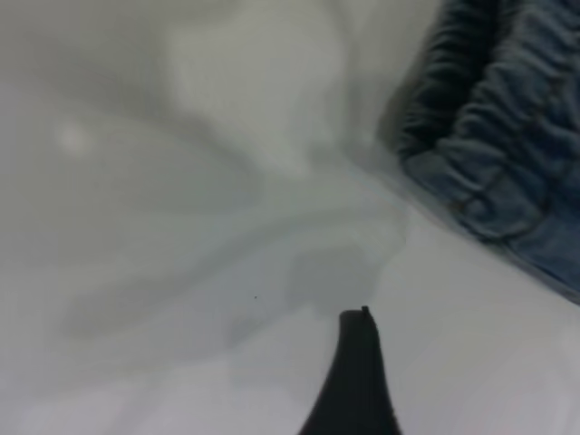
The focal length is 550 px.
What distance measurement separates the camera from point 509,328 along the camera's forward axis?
0.595ft

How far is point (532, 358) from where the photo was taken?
0.186 m

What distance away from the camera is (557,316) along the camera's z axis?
0.612 ft

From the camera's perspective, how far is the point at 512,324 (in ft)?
0.595

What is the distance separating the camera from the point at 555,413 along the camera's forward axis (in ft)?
0.635

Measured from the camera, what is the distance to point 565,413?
0.195 meters

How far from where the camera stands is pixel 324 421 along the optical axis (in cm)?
8.4
